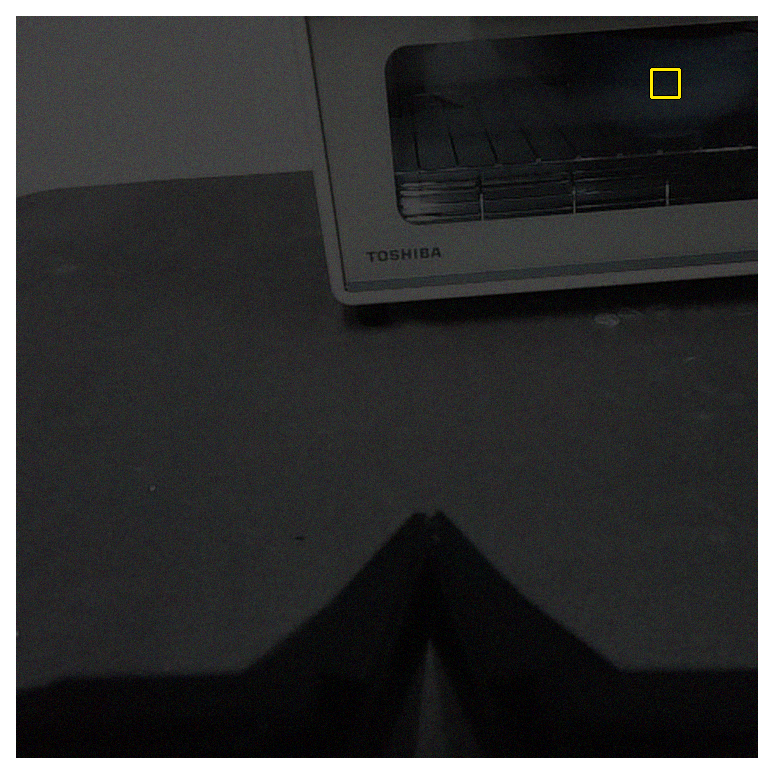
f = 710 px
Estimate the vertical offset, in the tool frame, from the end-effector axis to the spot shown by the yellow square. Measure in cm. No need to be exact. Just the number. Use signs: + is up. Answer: +9
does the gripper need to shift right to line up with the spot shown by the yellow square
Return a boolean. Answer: True
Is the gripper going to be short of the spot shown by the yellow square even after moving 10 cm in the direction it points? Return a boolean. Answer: True
